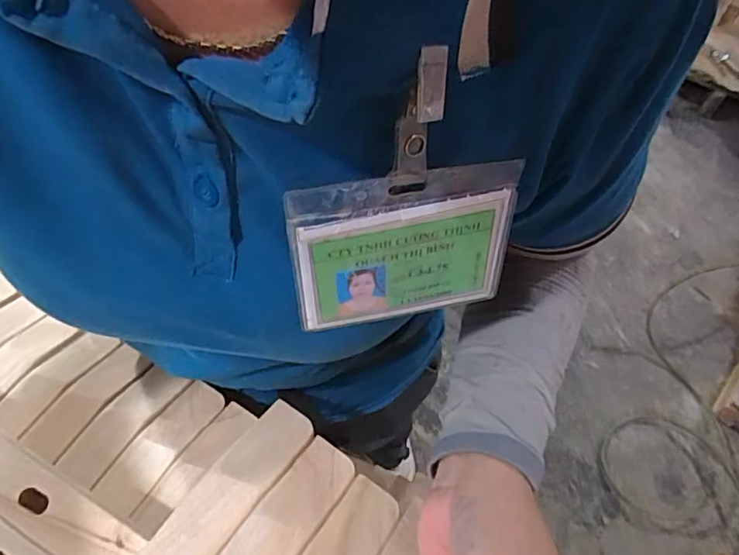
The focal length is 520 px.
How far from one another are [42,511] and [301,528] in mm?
164

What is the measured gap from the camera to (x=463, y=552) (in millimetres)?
223

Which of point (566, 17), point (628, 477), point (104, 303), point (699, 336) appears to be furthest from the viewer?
point (699, 336)

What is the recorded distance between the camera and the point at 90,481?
14.06 inches

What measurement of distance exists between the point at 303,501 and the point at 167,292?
0.14 m

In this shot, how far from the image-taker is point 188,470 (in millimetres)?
363

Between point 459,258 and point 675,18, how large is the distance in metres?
0.12

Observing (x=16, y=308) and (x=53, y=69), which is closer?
(x=53, y=69)

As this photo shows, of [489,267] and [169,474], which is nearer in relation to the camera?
[489,267]

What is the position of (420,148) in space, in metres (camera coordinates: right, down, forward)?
(0.019, -0.048, 0.196)

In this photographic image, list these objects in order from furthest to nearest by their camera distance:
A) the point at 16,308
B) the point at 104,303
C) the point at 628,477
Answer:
the point at 628,477 > the point at 16,308 > the point at 104,303

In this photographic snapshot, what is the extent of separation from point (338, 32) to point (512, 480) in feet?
0.67

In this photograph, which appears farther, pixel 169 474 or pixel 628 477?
pixel 628 477

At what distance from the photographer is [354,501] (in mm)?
293

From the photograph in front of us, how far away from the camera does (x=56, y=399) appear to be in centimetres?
38.6

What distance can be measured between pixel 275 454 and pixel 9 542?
0.542ft

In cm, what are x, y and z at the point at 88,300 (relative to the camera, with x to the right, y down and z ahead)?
(-13.1, 1.1, 24.3)

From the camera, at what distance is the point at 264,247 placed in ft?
0.78

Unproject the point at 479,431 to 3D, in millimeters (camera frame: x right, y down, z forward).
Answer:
(55, 78, 263)

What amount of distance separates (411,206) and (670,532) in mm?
1313

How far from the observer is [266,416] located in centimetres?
31.6

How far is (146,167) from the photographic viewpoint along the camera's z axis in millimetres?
214

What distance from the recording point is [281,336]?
255 mm
